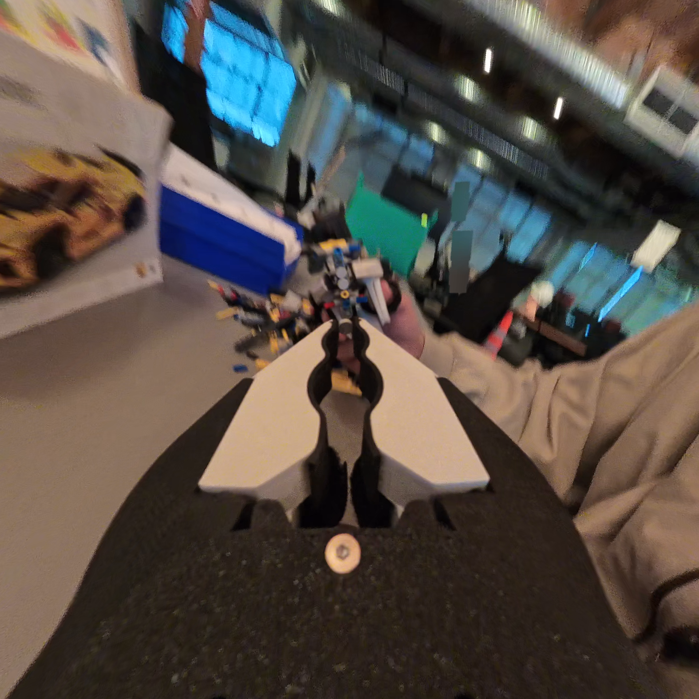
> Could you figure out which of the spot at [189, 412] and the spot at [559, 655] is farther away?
The spot at [189, 412]
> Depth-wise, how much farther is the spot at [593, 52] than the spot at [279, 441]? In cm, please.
252.4 cm
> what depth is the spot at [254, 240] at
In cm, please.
45.5 cm
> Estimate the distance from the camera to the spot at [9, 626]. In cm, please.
12.1 cm
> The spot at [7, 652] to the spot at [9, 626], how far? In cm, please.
0.9 cm
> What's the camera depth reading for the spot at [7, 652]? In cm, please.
11.5 cm
